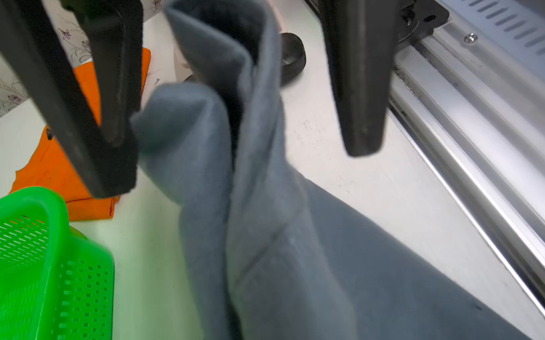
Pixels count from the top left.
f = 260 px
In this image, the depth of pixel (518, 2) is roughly 266mm.
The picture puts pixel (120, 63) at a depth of 80mm.
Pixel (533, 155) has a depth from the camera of 216mm.
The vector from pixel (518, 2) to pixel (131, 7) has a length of 344mm.
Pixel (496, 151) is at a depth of 223mm.
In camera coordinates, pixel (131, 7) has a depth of 82mm.
